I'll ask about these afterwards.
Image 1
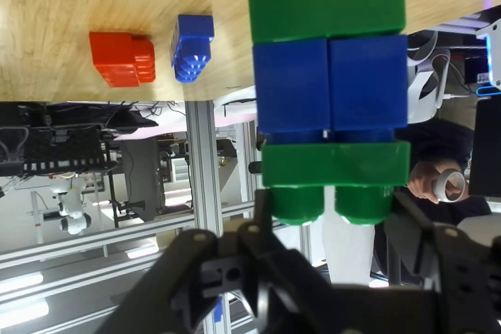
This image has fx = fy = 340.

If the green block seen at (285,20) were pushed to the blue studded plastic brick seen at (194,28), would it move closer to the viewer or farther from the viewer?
Farther
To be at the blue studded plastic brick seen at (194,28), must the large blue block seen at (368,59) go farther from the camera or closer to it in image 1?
Farther
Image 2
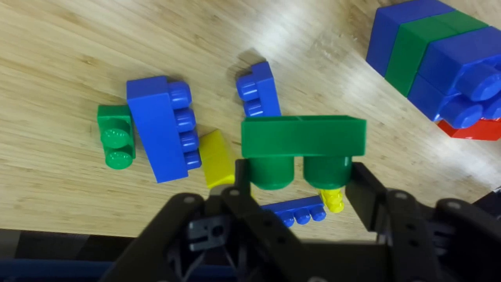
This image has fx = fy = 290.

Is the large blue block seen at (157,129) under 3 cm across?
No
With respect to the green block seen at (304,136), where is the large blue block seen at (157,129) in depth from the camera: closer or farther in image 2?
Farther
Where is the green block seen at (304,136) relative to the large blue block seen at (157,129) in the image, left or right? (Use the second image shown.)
Right
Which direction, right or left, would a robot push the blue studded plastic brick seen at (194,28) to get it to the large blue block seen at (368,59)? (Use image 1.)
Right
